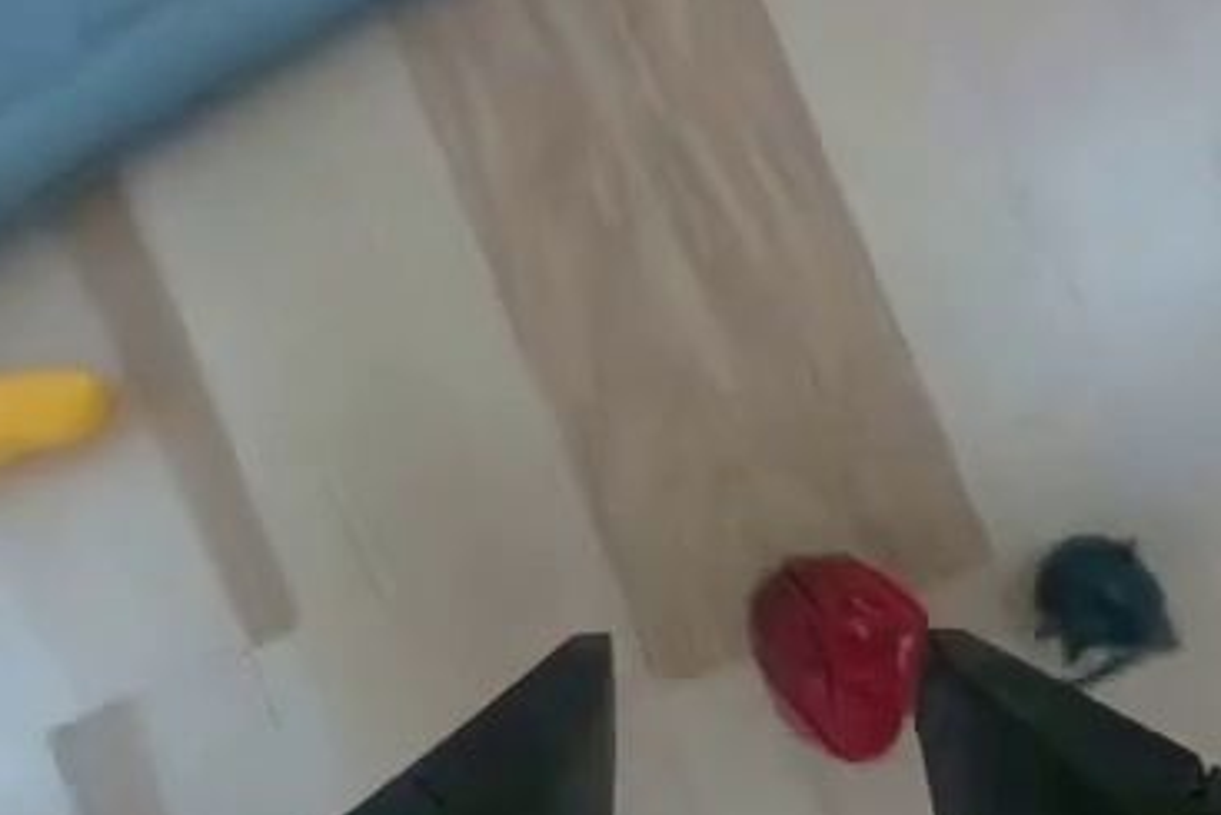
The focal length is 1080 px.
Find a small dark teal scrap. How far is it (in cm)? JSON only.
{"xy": [1102, 593], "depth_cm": 13.3}
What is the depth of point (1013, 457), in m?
0.135
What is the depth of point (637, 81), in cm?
14.0
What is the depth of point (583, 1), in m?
0.140
